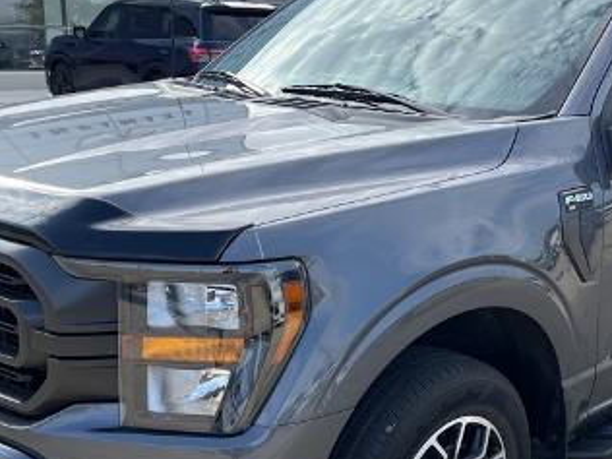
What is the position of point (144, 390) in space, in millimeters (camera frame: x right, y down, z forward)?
(-345, 345, 2210)

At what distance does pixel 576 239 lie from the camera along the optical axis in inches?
113

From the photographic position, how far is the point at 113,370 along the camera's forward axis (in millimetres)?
2235

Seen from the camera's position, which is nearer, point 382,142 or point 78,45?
point 382,142

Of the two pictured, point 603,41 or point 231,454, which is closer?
point 231,454

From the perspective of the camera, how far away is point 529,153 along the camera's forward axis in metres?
2.84

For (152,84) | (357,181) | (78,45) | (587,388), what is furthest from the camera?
(78,45)

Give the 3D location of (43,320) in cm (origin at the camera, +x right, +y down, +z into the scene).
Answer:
(-56, 20, 225)

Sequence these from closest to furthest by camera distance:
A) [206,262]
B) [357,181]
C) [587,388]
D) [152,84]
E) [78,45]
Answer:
1. [206,262]
2. [357,181]
3. [587,388]
4. [152,84]
5. [78,45]

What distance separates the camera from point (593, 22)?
3.22 meters

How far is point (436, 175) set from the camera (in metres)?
2.66

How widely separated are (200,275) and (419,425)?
2.32 ft

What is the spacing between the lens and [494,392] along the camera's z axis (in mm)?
2725

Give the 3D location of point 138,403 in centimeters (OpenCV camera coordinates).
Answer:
(-36, 38, 222)

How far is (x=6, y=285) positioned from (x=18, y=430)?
0.33 metres

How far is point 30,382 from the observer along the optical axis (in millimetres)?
2362

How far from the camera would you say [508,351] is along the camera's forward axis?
9.81ft

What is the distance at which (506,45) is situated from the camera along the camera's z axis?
329 centimetres

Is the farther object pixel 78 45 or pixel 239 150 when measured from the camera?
pixel 78 45

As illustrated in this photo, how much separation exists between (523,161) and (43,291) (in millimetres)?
1334

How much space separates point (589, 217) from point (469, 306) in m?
0.58

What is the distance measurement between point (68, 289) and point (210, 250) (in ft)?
1.04

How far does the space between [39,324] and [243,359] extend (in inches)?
17.8
